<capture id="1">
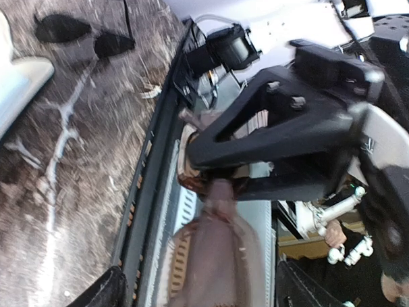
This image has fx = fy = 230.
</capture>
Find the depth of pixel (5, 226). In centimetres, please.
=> Around 13.4 centimeters
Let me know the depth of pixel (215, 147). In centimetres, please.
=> Around 11.4 centimeters
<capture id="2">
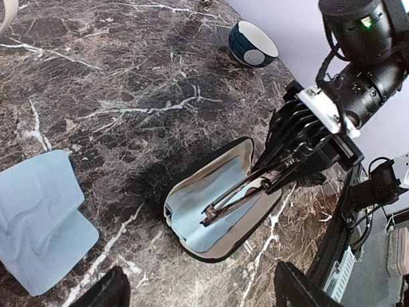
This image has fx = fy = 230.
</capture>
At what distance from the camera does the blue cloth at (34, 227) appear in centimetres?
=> Around 15.6 centimeters
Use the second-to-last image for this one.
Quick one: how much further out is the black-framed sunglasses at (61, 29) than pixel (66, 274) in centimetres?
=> Around 4.5 centimeters
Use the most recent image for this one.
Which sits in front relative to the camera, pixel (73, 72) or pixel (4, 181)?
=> Pixel (4, 181)
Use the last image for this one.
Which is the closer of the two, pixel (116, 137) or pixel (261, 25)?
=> Pixel (116, 137)
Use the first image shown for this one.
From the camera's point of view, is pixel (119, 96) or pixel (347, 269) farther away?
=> Pixel (347, 269)
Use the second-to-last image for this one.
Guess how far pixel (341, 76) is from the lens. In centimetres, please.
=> Around 10.7 centimeters
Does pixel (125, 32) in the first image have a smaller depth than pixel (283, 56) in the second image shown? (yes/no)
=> Yes
